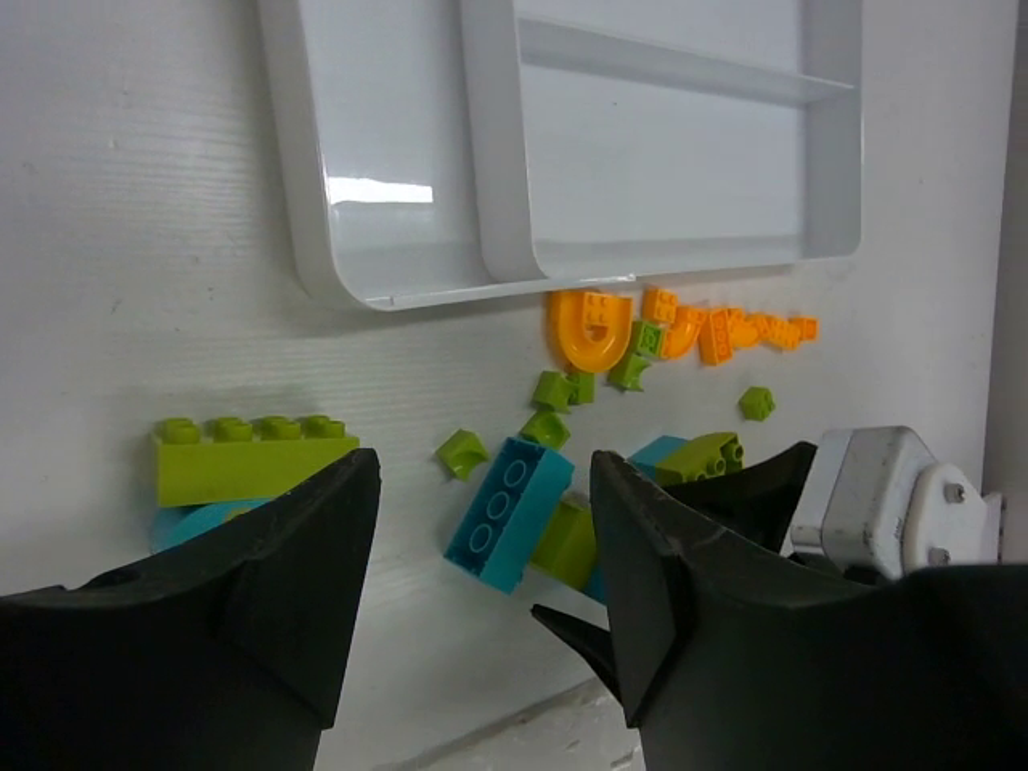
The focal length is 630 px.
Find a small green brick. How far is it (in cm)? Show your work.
Pixel: (543, 429)
Edge pixels: (529, 420), (568, 439)
Apparent size = √((568 - 529)² + (439 - 420)²) = 43 px
Physical size ≈ 2.2 cm
Distance from the camera = focal length · physical size / apparent size = 630 · 2.2 / 43 = 32.2 cm
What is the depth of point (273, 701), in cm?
8.4
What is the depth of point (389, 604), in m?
0.27
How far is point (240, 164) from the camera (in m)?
0.22
